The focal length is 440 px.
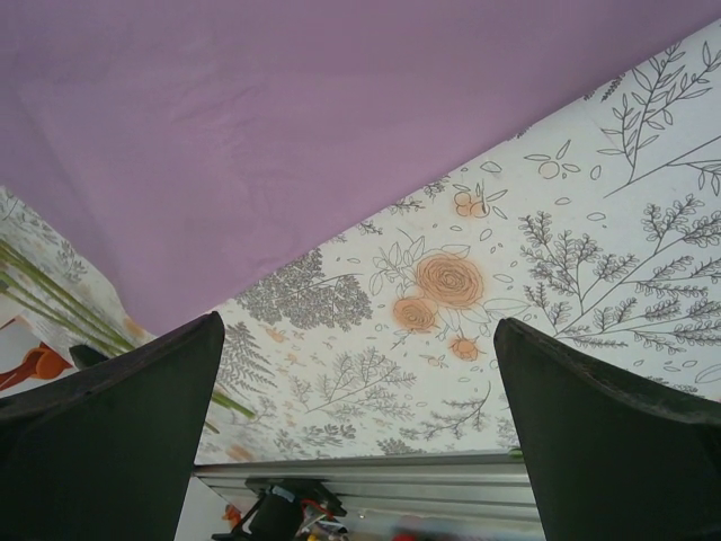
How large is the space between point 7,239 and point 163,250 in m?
0.275

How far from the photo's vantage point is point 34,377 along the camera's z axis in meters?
0.745

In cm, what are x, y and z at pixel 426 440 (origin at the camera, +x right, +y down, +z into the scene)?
(5.4, 14.5, 37.4)

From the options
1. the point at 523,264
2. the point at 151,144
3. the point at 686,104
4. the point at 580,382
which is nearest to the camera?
the point at 580,382

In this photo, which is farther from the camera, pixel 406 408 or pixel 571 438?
pixel 406 408

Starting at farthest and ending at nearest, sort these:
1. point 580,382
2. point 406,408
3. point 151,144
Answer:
1. point 406,408
2. point 151,144
3. point 580,382

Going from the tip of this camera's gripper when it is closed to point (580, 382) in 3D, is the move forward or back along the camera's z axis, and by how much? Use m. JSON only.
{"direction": "back", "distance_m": 0.058}

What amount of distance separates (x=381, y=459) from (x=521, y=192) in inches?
13.10

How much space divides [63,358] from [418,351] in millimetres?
751

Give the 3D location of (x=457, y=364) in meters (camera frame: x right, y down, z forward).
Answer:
(0.063, 0.063, 0.292)

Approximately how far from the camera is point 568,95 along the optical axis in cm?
16.4

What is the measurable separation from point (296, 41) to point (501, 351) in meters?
0.158

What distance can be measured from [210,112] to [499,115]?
157 mm

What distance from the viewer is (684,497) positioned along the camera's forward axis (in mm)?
63

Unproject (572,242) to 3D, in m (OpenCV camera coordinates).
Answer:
(0.096, -0.012, 0.201)

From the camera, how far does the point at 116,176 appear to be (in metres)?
0.323

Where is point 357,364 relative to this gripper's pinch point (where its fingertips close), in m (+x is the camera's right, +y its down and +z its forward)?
(-0.002, 0.055, 0.195)

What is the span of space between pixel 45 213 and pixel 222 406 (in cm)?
27.4

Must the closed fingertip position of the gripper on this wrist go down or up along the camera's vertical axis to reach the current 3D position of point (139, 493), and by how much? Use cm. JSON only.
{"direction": "down", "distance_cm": 2.9}

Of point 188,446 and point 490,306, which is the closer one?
point 188,446

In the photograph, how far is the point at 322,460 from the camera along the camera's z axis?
50.9 cm

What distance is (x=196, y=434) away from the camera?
127 millimetres

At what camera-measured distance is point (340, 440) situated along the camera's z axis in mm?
448

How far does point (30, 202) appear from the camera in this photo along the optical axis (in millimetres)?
410

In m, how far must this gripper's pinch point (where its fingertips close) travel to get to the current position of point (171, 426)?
0.064

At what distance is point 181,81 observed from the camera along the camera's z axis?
0.787ft

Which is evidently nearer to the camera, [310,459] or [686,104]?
[686,104]
